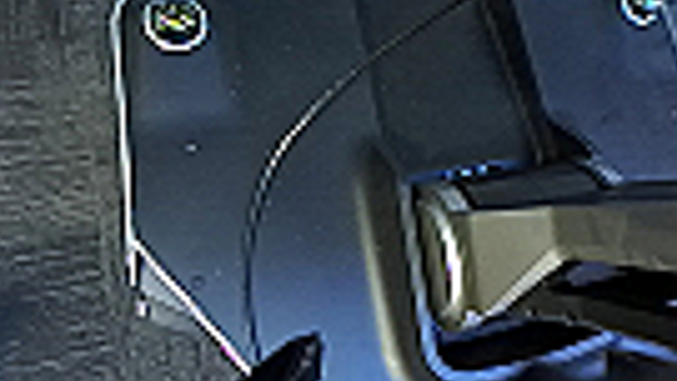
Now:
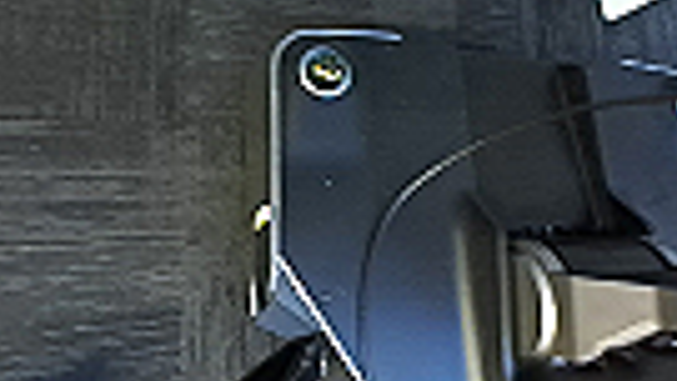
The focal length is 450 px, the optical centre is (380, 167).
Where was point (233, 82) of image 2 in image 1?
hidden
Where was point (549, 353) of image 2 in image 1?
[462, 308]
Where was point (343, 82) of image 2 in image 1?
[199, 31]
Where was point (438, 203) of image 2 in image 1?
[333, 155]
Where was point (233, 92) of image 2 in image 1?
hidden
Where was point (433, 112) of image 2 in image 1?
[318, 52]
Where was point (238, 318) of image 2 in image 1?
hidden
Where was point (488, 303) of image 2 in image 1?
[397, 262]
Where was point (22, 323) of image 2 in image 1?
out of view
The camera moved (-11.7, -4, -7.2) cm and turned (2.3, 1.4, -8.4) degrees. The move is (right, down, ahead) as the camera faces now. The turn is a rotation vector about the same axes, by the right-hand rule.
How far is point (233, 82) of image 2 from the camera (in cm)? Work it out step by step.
In image 1: hidden, so can't triangulate
Estimated depth ~ 71.1 cm
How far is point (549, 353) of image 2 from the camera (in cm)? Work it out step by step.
In image 1: (462, 308)
Lens distortion: small
Corrected for the turn = (462, 308) rotated by (-2.3, -1.4, 8.4) degrees = (429, 337)
Shift in x = 429 - 549 = -120 px
Pixels from centre = 429 - 380 = 49 px
Depth = (focal length * move right - pixels from centre * move ahead) / shift = (450 * (-11.7) - 49 * (-7.2)) / (-120) = (-5265 - (-352.8)) / (-120) = -4912.2 / (-120) = 40.9 cm
